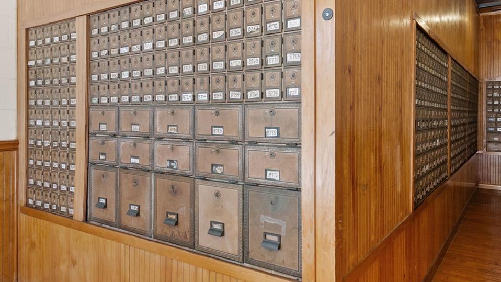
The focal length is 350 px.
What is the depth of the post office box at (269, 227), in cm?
130.2
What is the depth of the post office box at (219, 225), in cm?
143.1
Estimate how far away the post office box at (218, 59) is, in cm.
143.2
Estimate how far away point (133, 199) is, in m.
1.666
